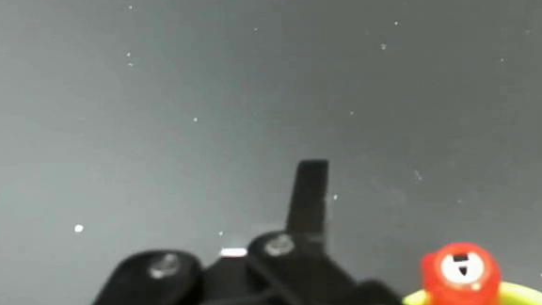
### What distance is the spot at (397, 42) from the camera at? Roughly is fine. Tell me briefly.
About 296 mm from the camera.

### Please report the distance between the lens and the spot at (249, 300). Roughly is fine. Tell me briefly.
The spot at (249, 300) sits about 115 mm away.

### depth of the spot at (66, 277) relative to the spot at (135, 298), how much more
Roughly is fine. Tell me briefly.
170 mm, approximately.

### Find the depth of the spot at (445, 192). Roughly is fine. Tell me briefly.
Around 277 mm.

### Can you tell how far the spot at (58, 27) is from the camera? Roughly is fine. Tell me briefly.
The spot at (58, 27) sits about 307 mm away.

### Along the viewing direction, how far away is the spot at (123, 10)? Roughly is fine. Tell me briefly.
308 mm.

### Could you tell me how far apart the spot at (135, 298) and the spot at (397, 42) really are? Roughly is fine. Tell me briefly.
~214 mm

